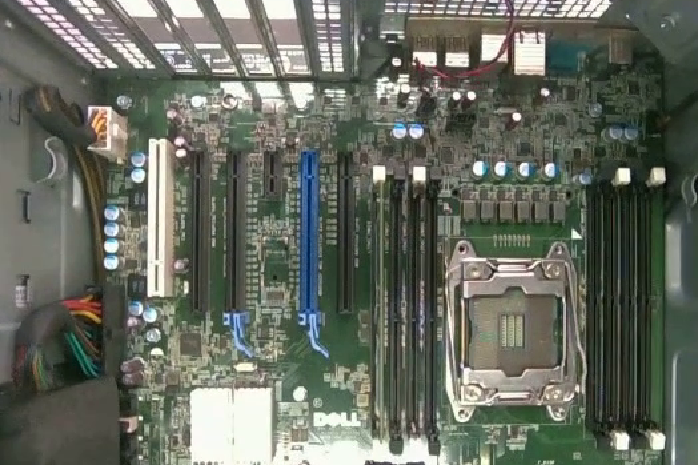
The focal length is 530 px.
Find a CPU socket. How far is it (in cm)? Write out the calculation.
Location: (513, 331)
Edges: (513, 259), (515, 404)
Span in pixels = sqrt((515 - 513)^2 + (404 - 259)^2) = 145 px
True span ≈ 8.2 cm
Depth = focal length * true span / span in pixels = 530 * 8.2 / 145 = 30.0 cm
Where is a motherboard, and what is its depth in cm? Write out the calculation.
Location: (397, 271)
Edges: (129, 316), (661, 298)
Span in pixels = sqrt((661 - 129)^2 + (316 - 298)^2) = 532 px
True span ≈ 30.4 cm
Depth = focal length * true span / span in pixels = 530 * 30.4 / 532 = 30.3 cm
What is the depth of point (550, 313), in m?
0.30
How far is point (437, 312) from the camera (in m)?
0.30
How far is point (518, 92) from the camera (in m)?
0.30
